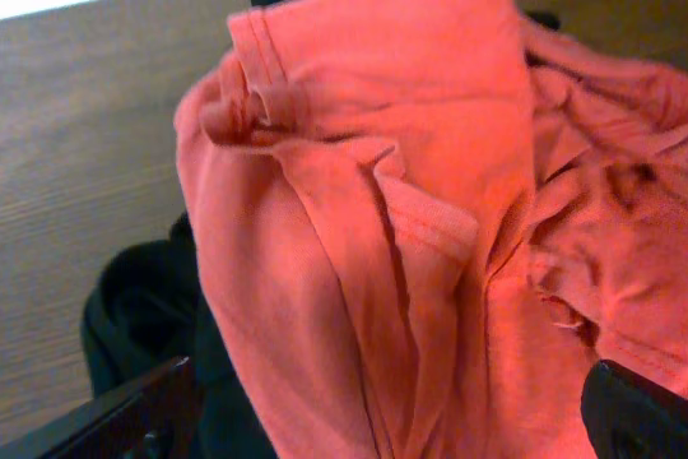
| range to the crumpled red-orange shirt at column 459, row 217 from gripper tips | 0.055 m. |
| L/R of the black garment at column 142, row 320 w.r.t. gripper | Left. |
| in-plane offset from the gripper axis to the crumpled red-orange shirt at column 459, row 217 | Right 0.021 m; up 0.021 m. |
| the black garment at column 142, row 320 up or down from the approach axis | Down. |
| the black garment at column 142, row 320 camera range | 0.156 m. |
